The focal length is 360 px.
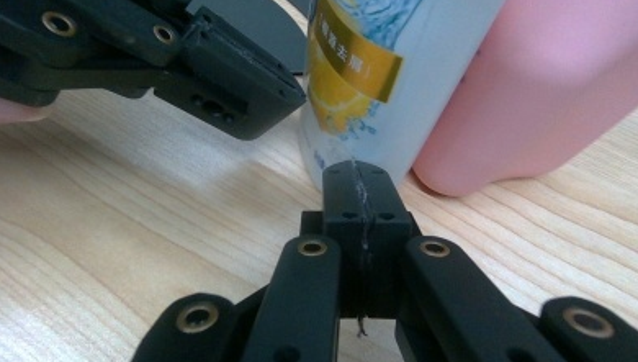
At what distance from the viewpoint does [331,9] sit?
0.08 meters

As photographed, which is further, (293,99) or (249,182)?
(249,182)

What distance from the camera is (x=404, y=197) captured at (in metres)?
0.14

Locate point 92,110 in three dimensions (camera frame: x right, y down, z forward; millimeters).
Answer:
(-91, -28, 141)

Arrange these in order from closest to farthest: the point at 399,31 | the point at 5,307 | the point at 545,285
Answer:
the point at 399,31
the point at 5,307
the point at 545,285

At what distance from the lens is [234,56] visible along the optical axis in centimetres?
9.6

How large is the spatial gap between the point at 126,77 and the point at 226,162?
58mm

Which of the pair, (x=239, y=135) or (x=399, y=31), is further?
(x=239, y=135)

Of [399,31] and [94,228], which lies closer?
[399,31]

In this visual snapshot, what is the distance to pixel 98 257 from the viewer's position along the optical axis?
111 mm

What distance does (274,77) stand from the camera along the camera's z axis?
10.7 cm

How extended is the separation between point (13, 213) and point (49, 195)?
0.036 feet

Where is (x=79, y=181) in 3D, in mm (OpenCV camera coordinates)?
(-84, 0, 124)

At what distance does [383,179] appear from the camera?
0.283ft

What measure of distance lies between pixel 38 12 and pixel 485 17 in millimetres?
85

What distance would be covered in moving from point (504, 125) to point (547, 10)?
31 mm

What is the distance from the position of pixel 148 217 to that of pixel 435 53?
10.2 cm

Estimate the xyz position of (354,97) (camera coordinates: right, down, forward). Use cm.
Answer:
(0.9, -2.1, 9.1)

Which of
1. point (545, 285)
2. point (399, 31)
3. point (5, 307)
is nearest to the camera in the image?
point (399, 31)

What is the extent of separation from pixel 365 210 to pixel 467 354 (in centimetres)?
3.4

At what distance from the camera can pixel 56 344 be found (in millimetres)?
97

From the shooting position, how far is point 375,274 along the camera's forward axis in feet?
0.24

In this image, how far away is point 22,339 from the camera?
0.316 feet
